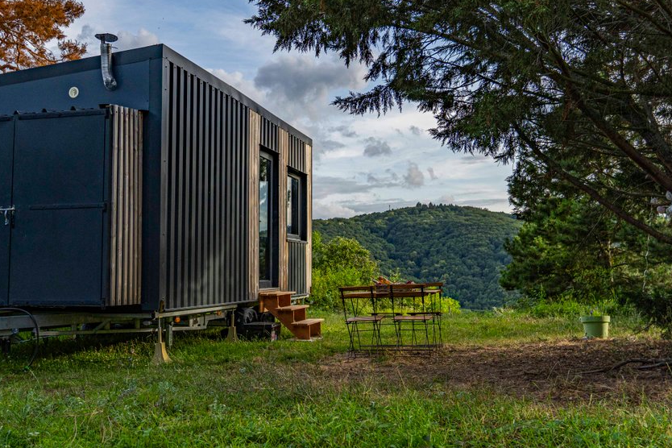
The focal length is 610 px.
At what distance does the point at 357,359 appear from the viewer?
261 inches

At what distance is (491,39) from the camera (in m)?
4.11

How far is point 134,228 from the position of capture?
609cm

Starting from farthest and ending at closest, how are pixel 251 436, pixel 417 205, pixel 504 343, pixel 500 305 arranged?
pixel 417 205
pixel 500 305
pixel 504 343
pixel 251 436

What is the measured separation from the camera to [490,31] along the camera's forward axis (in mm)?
4021

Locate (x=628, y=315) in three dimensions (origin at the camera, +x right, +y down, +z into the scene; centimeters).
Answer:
(528, 165, 1141)

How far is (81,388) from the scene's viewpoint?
472 centimetres

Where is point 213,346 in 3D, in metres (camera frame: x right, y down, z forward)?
(-1.49, 1.50, 7.48)

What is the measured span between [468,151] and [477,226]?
2093 cm

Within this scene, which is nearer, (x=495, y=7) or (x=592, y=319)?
(x=495, y=7)

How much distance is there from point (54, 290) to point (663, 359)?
18.3 ft

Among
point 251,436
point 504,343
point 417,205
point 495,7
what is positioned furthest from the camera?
point 417,205

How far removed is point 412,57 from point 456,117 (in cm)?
68

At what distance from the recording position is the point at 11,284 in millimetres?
5984

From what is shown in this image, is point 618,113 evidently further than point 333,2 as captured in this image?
Yes

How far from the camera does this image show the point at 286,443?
9.40ft

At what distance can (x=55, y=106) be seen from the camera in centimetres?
669

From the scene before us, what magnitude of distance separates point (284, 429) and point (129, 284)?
349 centimetres

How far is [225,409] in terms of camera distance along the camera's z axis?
3.53m

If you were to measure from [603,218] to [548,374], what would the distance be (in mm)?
2159

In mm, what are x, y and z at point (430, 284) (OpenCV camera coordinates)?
(1048, 675, 6907)

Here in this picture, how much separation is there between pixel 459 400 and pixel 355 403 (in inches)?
27.2

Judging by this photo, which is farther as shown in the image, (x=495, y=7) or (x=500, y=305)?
(x=500, y=305)
